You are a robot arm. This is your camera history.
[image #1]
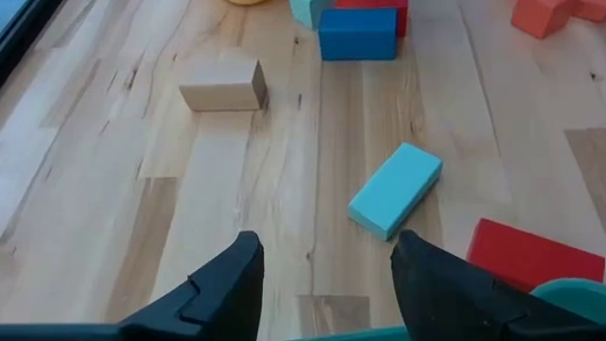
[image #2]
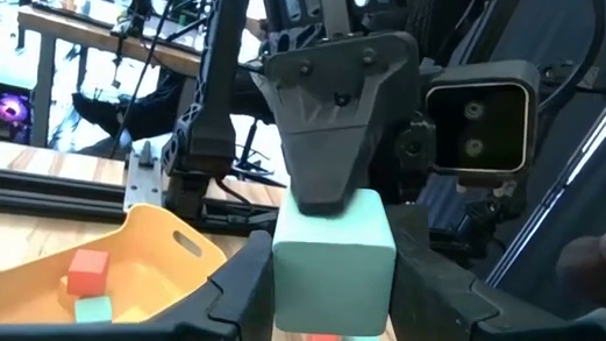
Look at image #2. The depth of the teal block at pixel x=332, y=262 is 9.1 cm.
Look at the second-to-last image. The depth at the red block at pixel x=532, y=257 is 19.5 cm.
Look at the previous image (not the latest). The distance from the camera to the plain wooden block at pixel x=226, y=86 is 28.5 cm.
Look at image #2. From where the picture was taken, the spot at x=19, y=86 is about 156.4 cm away.
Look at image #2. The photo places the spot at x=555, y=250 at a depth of 176.6 cm.
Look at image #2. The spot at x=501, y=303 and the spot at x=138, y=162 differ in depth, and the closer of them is the spot at x=501, y=303.
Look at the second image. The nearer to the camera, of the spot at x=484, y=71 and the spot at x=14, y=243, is the spot at x=484, y=71.
